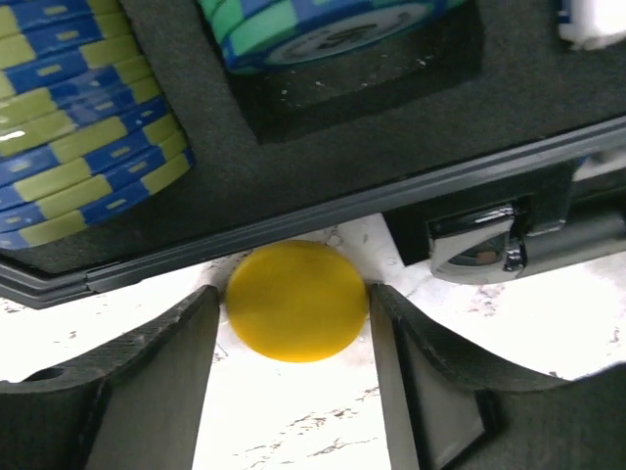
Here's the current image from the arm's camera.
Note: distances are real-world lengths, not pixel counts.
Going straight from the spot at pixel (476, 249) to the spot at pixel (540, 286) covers 6.3 cm.
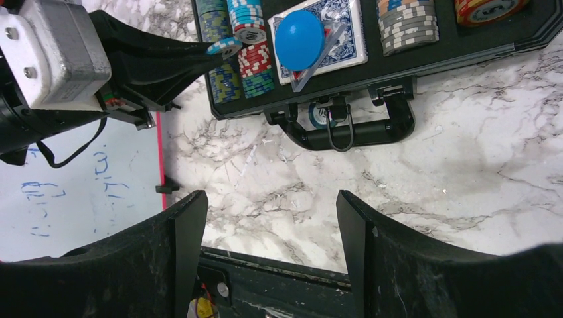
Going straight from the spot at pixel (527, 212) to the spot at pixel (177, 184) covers 51.2 cm.
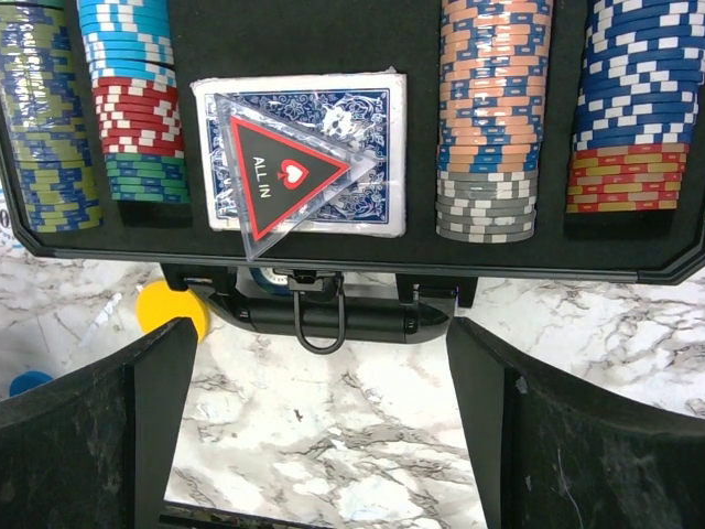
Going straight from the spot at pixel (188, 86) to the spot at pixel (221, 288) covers 9.7 cm.
